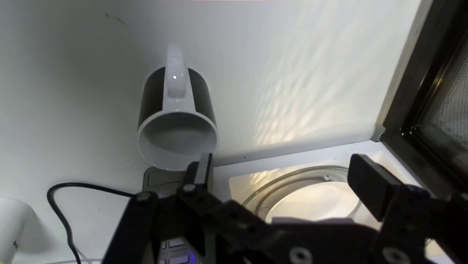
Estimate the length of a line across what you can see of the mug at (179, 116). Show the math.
Physical size ≈ 12.4 cm
Opposite edges: (172, 170), (187, 67)
Size in pixels = √((187 - 172)² + (170 - 67)²) = 104 px
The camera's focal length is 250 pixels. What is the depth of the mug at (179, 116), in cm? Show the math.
Depth = focal length · physical size / size in pixels = 250 · 12.4 / 104 = 29.8 cm
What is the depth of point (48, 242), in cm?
51.2
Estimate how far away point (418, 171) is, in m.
0.383
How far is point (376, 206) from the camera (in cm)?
13.1
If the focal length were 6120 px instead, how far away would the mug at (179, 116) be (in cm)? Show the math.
Depth = focal length · physical size / size in pixels = 6120 · 12.4 / 104 = 729.7 cm
